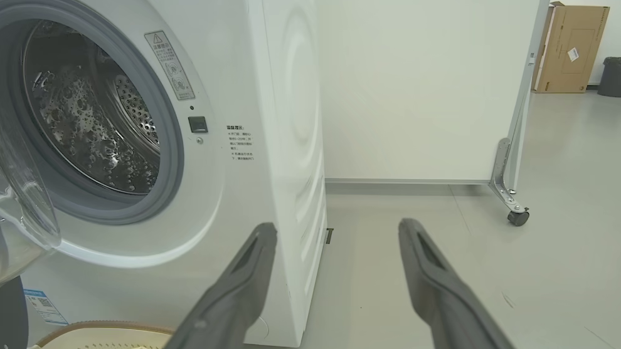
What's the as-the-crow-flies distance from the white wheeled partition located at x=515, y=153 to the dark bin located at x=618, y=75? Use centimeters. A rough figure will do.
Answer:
My estimate is 235 cm.
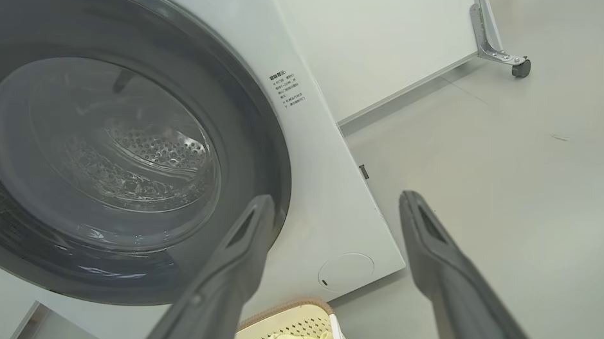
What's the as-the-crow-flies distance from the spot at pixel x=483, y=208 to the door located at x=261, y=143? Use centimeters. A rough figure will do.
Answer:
My estimate is 50 cm.
